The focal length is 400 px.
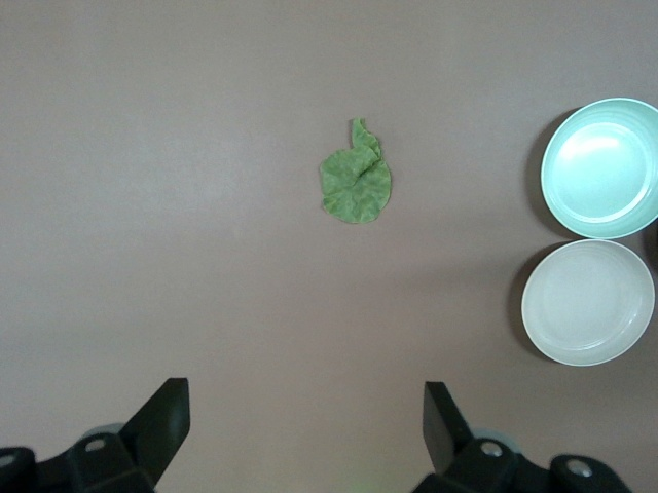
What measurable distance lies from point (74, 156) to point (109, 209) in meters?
0.091

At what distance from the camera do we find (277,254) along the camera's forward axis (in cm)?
61.3

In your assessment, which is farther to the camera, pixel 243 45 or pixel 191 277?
pixel 191 277

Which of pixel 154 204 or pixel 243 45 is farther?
pixel 154 204

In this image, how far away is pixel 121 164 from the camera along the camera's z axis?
0.595m

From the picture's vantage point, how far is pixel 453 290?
0.618 meters

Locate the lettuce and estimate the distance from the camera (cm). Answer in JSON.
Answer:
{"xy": [357, 183], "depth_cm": 58.8}

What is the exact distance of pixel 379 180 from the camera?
585mm

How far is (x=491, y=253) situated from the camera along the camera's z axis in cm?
60.9

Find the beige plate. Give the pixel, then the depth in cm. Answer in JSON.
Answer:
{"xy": [586, 303], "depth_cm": 61.3}

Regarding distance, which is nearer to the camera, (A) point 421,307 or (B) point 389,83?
(B) point 389,83

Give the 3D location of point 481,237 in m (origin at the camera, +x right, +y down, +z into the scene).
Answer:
(0.227, -0.020, 0.605)

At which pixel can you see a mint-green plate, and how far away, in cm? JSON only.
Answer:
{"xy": [600, 168], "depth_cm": 58.0}

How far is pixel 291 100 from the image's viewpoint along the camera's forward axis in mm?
577

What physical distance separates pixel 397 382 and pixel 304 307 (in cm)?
19.4

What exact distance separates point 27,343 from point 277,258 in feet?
1.424

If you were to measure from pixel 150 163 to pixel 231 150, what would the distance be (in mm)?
125

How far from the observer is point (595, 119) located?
0.565 m

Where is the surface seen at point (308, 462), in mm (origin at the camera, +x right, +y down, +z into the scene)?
(-39, 356, 666)

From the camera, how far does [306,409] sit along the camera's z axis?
651 millimetres
